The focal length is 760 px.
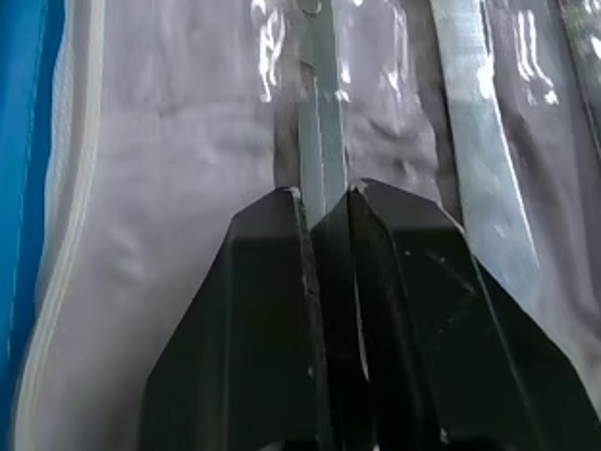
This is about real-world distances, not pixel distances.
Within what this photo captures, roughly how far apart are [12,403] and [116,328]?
0.050 ft

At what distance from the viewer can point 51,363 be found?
3.78 inches

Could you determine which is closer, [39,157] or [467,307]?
[467,307]

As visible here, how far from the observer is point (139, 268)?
102mm

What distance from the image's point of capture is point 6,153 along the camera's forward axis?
0.339 ft

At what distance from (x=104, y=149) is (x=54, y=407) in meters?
0.036

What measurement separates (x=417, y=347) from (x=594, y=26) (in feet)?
0.263

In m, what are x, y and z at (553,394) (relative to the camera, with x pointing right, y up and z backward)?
(0.021, -0.014, -0.065)

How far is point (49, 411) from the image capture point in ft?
0.308

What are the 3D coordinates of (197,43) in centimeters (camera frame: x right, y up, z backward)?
(-1.6, 2.8, -11.4)

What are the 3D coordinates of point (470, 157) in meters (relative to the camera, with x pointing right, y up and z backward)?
(0.025, 0.010, -0.114)

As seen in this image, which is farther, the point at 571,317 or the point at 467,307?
the point at 571,317

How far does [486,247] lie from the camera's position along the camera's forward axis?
0.111m

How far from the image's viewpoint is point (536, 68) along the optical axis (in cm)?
12.0

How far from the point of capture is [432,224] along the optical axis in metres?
0.079

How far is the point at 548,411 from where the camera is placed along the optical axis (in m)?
0.064

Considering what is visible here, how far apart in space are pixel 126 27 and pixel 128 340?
48 mm

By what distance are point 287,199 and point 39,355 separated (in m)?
0.037

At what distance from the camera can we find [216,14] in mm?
116
